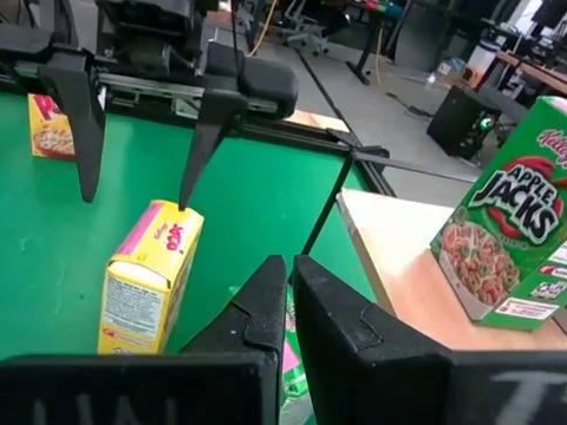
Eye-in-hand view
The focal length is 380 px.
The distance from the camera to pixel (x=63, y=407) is 34mm.
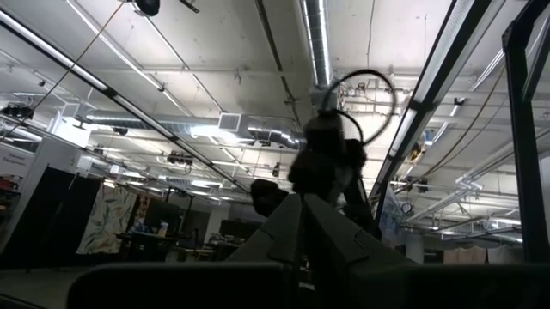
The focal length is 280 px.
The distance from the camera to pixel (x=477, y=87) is 2760mm.
